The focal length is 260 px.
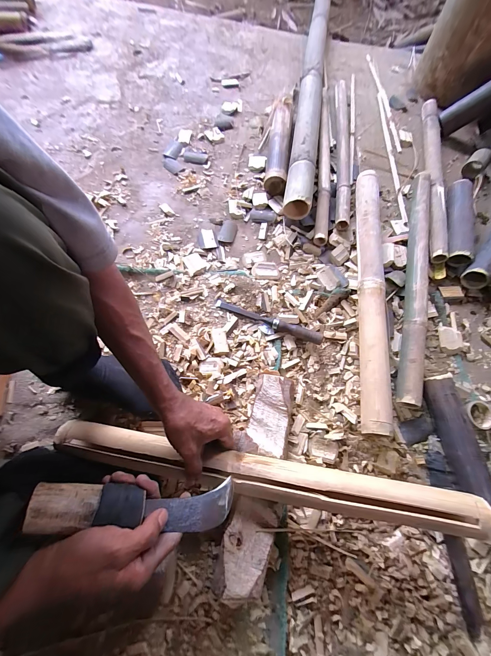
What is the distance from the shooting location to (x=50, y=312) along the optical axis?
194 mm

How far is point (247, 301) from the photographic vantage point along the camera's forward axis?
0.60 meters

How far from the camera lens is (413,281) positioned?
592 millimetres

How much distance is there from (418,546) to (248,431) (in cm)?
34.0

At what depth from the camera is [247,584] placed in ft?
1.23

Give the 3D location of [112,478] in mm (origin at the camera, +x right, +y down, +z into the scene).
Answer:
(-163, 185, 325)

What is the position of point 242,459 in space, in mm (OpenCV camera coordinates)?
(-5, 204, 411)

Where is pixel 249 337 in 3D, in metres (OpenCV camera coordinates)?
(0.010, 0.021, 0.571)

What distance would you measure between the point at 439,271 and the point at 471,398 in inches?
11.85

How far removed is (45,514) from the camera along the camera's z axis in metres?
0.27

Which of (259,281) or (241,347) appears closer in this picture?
(241,347)

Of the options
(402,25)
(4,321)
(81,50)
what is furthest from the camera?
(402,25)

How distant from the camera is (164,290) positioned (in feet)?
1.97

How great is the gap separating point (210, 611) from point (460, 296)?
2.633 ft

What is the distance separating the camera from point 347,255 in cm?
66.6

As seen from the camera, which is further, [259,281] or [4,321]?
[259,281]

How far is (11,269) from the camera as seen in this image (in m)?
0.15

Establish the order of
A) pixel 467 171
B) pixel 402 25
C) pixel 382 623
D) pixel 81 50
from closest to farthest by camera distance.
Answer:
pixel 382 623 → pixel 467 171 → pixel 81 50 → pixel 402 25

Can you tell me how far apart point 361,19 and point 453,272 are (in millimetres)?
1785

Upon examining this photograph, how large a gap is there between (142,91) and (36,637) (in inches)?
52.27

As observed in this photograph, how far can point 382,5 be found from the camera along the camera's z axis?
59.28 inches

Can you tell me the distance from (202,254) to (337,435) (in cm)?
49.8

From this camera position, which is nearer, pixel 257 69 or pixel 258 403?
pixel 258 403
